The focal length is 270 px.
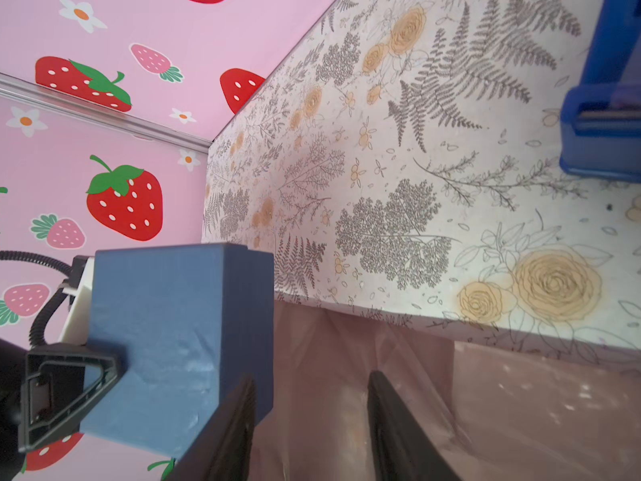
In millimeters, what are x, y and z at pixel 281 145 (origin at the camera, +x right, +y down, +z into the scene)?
(-64, -143, 429)

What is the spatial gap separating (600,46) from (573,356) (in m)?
0.143

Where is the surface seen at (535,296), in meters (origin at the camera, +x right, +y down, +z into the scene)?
(0.129, 0.031, 0.167)

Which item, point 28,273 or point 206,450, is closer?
point 206,450

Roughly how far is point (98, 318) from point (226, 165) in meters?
0.479

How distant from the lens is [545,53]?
173mm

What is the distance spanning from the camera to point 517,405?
0.168 m

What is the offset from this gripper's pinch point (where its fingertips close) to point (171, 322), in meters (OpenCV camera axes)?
(-0.100, 0.005, 0.090)

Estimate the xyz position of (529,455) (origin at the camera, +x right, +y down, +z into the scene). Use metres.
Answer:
(0.122, 0.118, 0.164)

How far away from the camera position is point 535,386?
0.157 metres

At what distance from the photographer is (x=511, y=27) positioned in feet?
0.622

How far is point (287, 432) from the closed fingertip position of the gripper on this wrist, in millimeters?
307

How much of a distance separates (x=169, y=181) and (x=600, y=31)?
83.9cm

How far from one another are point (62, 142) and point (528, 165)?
87.3 cm

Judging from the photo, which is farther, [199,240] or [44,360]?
[199,240]

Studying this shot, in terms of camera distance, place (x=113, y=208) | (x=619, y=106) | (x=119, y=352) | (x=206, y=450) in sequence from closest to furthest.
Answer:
(x=206, y=450)
(x=619, y=106)
(x=119, y=352)
(x=113, y=208)

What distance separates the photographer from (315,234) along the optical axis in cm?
34.0

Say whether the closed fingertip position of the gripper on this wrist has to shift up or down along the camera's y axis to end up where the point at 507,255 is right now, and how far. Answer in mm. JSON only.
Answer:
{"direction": "up", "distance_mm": 39}

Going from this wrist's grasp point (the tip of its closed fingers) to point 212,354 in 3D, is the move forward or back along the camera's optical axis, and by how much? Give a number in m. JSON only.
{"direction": "forward", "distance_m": 0.078}

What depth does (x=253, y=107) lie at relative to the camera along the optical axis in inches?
21.13

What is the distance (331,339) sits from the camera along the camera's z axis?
29.6 centimetres

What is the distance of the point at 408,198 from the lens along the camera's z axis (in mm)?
240

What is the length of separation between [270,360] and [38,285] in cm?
66.6

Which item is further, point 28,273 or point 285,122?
point 28,273

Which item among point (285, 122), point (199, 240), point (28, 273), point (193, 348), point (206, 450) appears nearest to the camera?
point (206, 450)

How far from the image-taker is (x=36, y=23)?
16.90 inches

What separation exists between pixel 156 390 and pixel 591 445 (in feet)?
0.848
